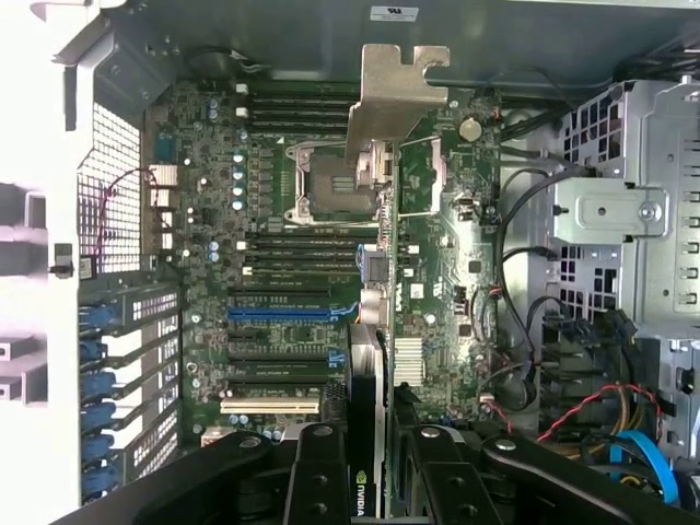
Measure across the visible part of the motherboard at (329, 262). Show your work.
True size ~ 28.8 cm
Edge pixels: (171, 262), (492, 262)
Apparent size = 492 - 171 = 321 px
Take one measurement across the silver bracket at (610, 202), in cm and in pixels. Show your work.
True size ~ 4.6 cm
Edge pixels: (609, 243), (611, 180)
Apparent size = sqrt((611 - 609)**2 + (243 - 180)**2) = 63 px
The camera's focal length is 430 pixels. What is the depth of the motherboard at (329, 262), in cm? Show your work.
Distance = focal length * true size / apparent size = 430 * 28.8 / 321 = 38.6 cm
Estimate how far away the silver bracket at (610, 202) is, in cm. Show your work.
Distance = focal length * true size / apparent size = 430 * 4.6 / 63 = 31.4 cm
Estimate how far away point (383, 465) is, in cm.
12.9
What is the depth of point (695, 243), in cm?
31.6
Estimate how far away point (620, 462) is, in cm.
29.8
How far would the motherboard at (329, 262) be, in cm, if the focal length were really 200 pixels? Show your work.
Distance = focal length * true size / apparent size = 200 * 28.8 / 321 = 17.9 cm
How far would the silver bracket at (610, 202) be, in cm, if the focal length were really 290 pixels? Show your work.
Distance = focal length * true size / apparent size = 290 * 4.6 / 63 = 21.2 cm
